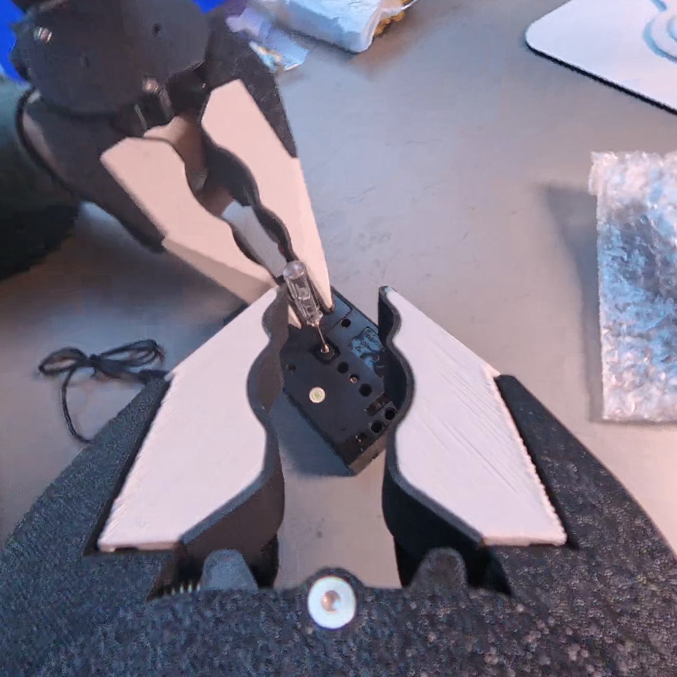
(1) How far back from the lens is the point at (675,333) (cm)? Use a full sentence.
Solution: Seen from the camera, the point at (675,333) lies at a depth of 18.9 centimetres.
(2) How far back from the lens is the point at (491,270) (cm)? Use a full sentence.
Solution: Seen from the camera, the point at (491,270) lies at a depth of 24.1 centimetres.
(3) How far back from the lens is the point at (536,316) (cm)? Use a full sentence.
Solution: Seen from the camera, the point at (536,316) lies at a depth of 22.2 centimetres.
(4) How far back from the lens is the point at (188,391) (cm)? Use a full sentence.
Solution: Seen from the camera, the point at (188,391) lies at a depth of 9.0 centimetres.
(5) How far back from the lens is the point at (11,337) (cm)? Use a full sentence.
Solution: Seen from the camera, the point at (11,337) lies at a depth of 27.7 centimetres.
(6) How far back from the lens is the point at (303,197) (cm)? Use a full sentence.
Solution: Seen from the camera, the point at (303,197) lies at a depth of 17.5 centimetres.
